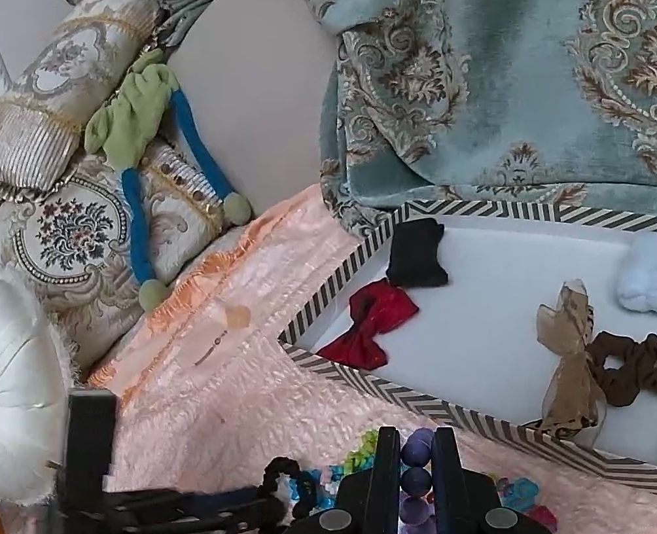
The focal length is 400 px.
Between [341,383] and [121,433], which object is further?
[121,433]

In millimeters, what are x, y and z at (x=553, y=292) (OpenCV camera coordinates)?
(183, 16, 295)

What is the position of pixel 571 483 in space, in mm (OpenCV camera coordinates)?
(134, 120, 172)

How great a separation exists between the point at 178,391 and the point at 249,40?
0.607 metres

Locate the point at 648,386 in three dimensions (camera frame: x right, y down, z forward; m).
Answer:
(0.187, 0.064, 0.175)

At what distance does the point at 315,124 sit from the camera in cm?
67.4

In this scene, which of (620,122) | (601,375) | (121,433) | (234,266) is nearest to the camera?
(601,375)

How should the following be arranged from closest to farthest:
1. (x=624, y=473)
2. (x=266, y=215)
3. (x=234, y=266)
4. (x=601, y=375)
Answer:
(x=624, y=473) → (x=601, y=375) → (x=234, y=266) → (x=266, y=215)

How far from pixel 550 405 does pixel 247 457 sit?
0.789 feet

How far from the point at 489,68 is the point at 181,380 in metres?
0.507

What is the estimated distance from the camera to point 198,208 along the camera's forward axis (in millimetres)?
875

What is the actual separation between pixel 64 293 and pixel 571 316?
80.9 cm

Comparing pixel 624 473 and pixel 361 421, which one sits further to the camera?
pixel 361 421

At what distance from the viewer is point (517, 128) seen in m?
0.403

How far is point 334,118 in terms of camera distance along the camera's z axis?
556 millimetres

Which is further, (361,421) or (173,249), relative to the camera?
(173,249)

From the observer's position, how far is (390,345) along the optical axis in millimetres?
336

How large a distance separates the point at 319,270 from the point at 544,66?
0.346 metres

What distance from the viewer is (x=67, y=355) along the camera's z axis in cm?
55.4

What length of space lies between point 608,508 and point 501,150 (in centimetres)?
39.2

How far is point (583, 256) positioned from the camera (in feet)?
1.010

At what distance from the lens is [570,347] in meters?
0.216

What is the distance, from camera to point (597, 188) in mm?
342
